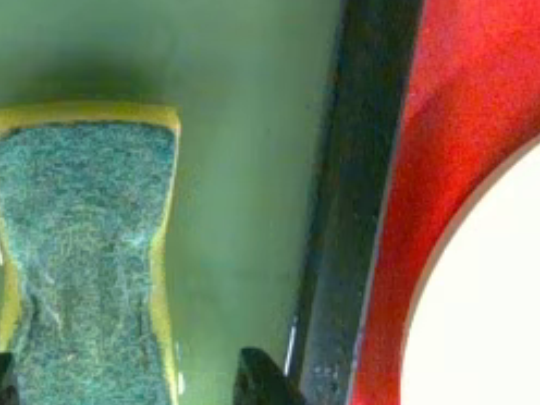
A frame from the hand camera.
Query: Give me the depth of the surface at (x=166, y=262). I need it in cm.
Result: 22.2 cm
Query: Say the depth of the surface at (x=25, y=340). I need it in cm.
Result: 19.9 cm
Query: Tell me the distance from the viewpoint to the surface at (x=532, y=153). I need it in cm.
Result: 23.2 cm
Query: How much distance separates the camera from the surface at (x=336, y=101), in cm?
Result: 21.6 cm
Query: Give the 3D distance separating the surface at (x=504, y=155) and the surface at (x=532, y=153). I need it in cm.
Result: 0.9 cm
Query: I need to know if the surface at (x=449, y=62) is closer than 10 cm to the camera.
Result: No
